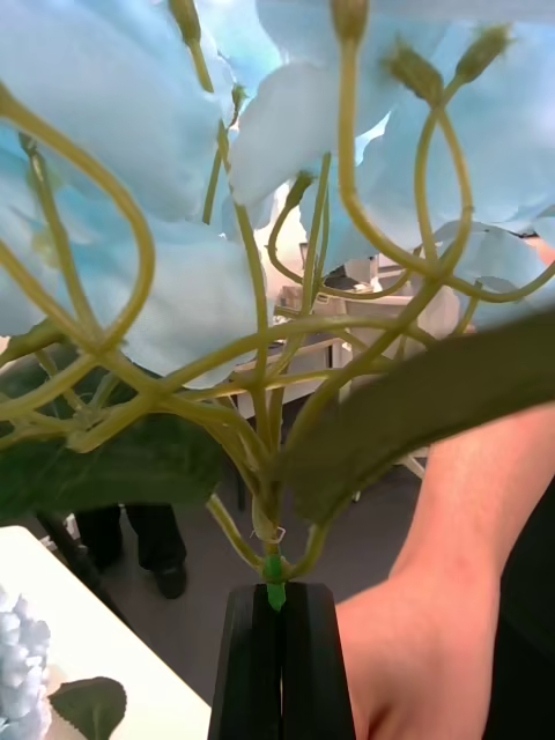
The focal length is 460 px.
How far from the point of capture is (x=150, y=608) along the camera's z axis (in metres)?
1.595

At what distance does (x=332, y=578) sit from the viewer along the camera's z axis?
5.546 feet

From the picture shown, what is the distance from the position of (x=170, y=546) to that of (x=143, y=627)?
291 millimetres

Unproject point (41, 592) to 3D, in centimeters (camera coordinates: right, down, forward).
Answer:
(-36.3, 34.8, 70.8)

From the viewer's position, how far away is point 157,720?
0.509m

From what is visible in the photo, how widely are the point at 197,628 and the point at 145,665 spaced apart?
1045 mm

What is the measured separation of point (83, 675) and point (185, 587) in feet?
3.915

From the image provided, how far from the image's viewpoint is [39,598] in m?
0.698

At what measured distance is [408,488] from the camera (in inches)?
87.98

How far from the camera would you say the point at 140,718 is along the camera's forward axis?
20.17 inches

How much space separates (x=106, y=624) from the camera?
2.109 ft

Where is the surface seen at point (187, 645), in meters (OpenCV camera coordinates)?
(-0.268, 0.878, 1.442)

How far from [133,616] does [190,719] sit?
121.6cm

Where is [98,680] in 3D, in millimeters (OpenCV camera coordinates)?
(-211, 377, 548)

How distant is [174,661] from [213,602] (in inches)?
9.74

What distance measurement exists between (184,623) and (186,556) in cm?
34.0

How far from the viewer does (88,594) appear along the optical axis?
0.697 meters

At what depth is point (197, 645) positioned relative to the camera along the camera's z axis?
4.724 feet
